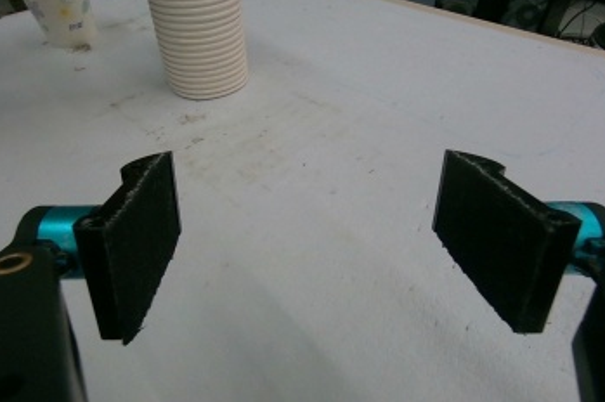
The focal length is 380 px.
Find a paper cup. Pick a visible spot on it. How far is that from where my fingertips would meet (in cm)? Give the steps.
Where the fingertips would meet: at (306, 217), depth ~ 11.2 cm
Paper cup: at (196, 12), depth ~ 27.3 cm
Forward = object depth - fingertip depth = 27.3 - 11.2 = 16.1 cm
Right of the fingertips ~ -6.7 cm
Down from the fingertips ~ -13.9 cm
Straight-line distance = sqrt(forward**2 + right**2 + down**2) = sqrt(16.1**2 + (-6.7)**2 + (-13.9)**2) = 22.3 cm
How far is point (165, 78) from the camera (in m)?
0.35
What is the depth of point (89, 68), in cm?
37.4
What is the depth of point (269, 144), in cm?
27.2
